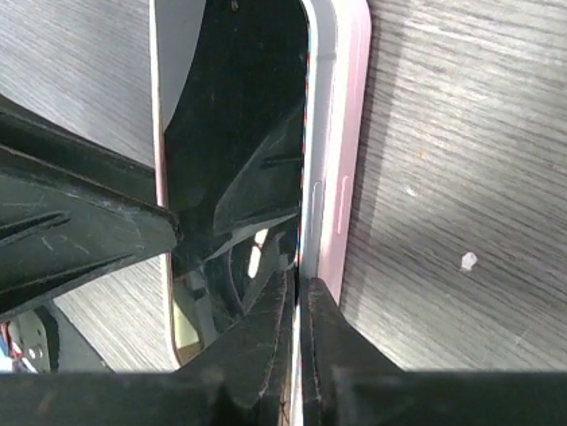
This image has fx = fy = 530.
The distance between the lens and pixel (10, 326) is 418 mm.
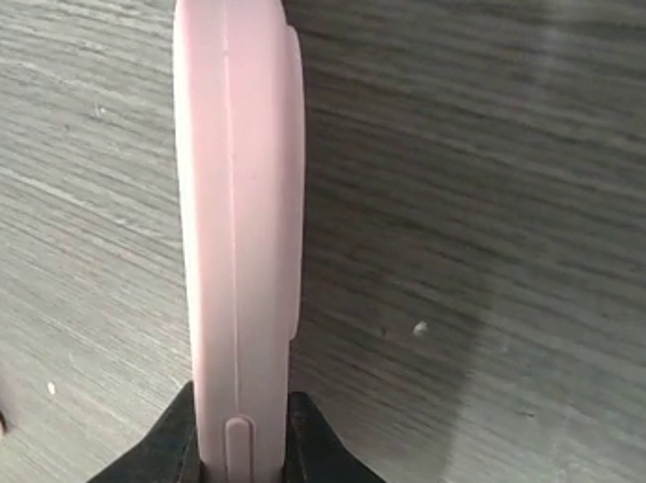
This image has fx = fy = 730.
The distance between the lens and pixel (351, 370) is 165 mm.
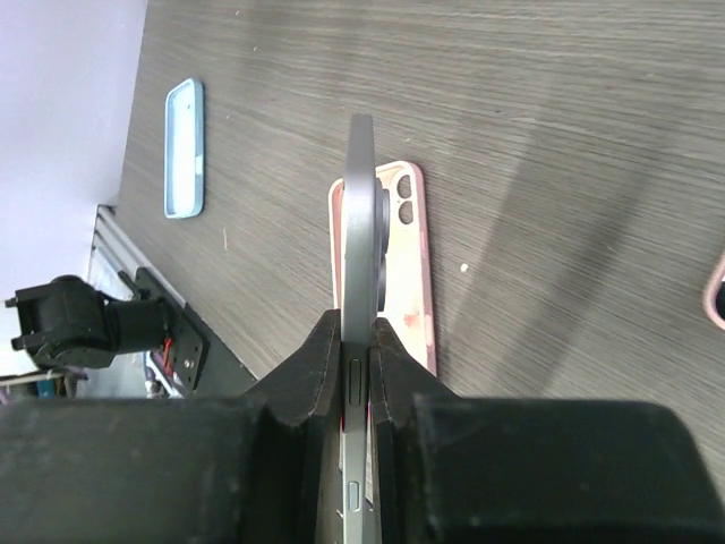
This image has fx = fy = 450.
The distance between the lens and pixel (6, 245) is 656 mm.
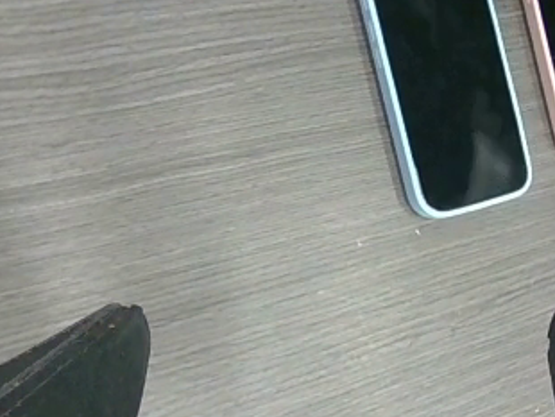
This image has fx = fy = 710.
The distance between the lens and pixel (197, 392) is 324 mm.
